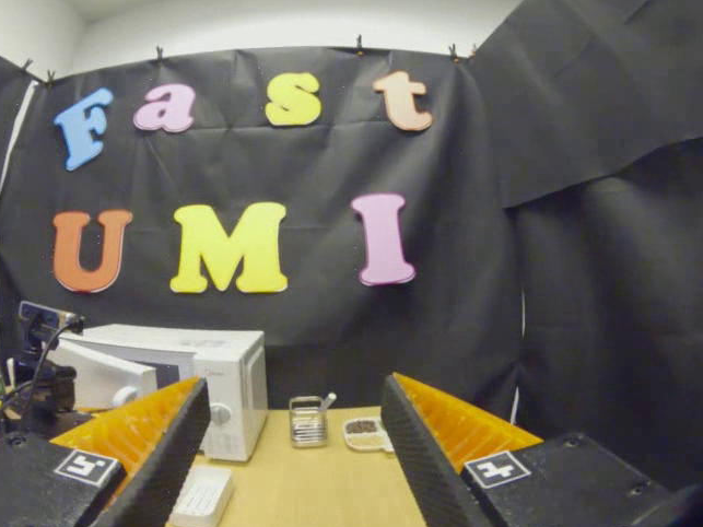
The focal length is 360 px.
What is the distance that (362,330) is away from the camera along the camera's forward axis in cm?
98.9

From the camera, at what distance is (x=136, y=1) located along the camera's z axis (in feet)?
4.027

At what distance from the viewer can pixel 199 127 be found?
3.331 feet

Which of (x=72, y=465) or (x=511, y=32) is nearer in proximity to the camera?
(x=72, y=465)

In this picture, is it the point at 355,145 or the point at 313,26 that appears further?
the point at 313,26

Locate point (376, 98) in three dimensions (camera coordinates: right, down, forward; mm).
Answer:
(110, -637, 1084)

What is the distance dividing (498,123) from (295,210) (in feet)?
2.497

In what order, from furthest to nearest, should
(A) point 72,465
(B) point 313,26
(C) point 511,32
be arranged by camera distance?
(B) point 313,26 > (C) point 511,32 > (A) point 72,465

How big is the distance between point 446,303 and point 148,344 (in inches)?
31.73

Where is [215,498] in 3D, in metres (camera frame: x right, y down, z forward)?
(-0.161, 0.371, 0.348)

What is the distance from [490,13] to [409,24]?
1.776ft

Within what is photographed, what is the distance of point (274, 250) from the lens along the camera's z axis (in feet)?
3.272

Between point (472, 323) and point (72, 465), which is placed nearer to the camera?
point (72, 465)

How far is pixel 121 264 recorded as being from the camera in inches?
35.89

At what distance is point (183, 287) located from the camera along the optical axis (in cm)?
94.9

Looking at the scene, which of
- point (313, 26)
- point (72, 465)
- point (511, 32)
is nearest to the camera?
point (72, 465)

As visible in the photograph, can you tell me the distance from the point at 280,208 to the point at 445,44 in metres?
1.086

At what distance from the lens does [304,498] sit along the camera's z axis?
0.427 m

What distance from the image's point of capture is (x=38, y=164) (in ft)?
2.632

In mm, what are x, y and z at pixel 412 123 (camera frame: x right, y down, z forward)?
(223, -524, 1074)

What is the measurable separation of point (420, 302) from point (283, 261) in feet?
1.387

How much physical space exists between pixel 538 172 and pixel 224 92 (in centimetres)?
107.2

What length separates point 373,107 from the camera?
1079 mm
